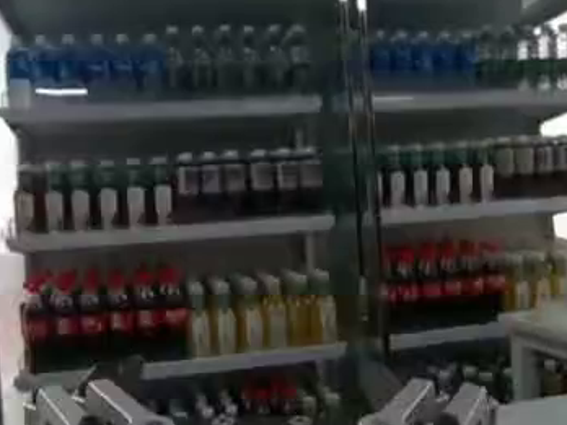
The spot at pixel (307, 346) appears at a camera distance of 150.2 cm.
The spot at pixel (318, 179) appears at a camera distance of 159.8 cm.
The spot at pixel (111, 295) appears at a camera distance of 137.8 cm.
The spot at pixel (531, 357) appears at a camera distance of 146.5 cm.
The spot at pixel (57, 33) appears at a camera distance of 170.1 cm.
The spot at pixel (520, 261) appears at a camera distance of 172.3 cm.
